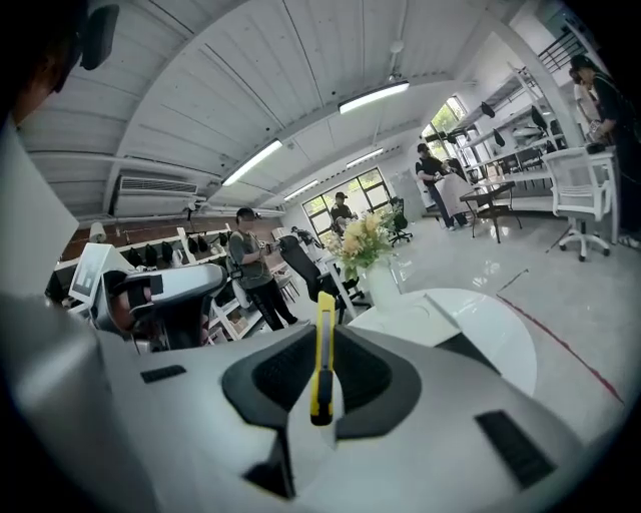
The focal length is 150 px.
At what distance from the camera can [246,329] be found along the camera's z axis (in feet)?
6.851

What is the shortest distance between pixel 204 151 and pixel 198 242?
134.6cm

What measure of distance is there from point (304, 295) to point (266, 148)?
2667mm

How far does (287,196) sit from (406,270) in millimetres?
3781

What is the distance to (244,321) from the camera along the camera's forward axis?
2152mm

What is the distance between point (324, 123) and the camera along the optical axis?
2.302 m

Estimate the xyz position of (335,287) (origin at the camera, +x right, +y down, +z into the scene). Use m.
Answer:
(0.074, 0.319, 1.395)

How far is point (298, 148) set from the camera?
2.790 m

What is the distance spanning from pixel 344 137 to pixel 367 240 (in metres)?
3.833

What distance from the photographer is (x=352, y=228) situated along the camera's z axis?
1.053 ft

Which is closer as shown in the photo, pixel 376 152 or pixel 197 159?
pixel 197 159

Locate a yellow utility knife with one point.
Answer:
(322, 350)

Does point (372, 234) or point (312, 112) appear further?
point (312, 112)

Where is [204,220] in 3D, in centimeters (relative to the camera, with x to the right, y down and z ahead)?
(-261.7, -68.7, 269.3)

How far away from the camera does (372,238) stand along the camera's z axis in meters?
0.312

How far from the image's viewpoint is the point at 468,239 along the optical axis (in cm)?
183.4

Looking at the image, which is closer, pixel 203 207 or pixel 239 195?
pixel 203 207

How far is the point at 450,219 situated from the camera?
2.496m
